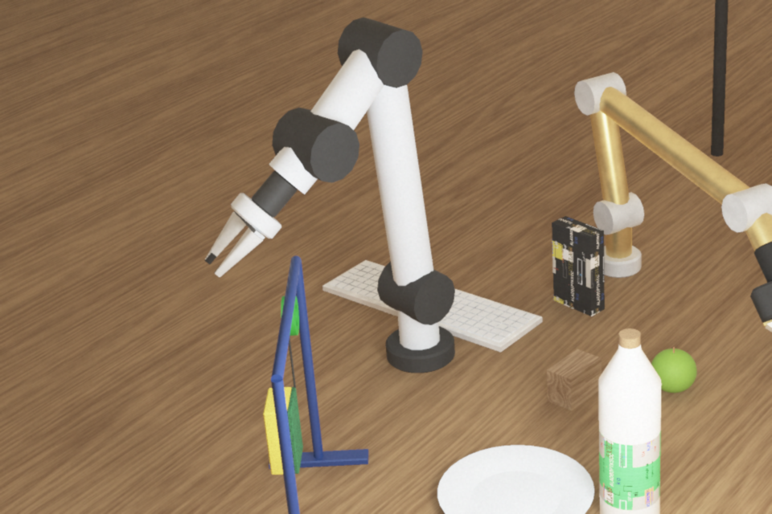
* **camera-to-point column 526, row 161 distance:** 3.37 meters
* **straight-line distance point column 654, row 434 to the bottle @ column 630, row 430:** 0.04 meters
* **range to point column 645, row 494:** 2.11 meters
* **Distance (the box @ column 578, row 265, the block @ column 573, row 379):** 0.33 meters
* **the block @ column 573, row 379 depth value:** 2.41 meters
